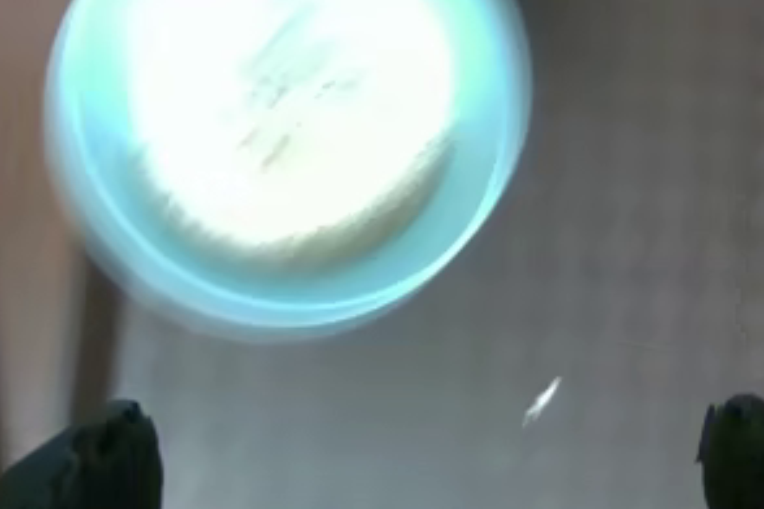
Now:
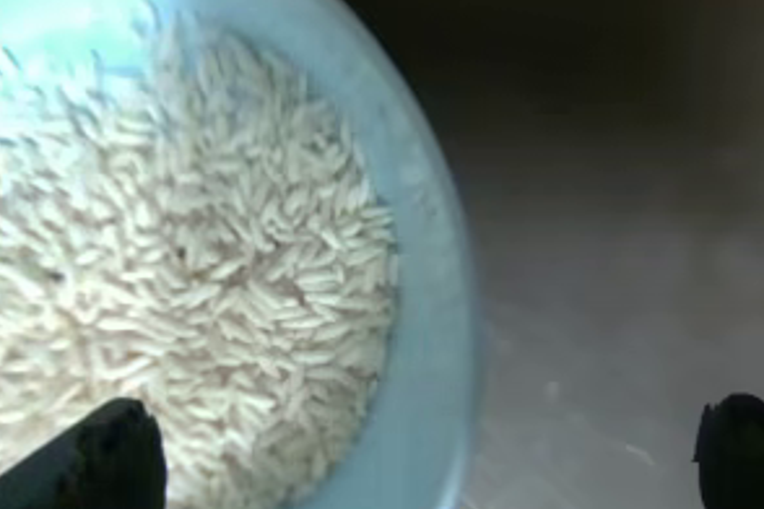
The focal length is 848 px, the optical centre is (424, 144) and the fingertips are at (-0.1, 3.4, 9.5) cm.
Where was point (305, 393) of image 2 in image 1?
[401, 184]
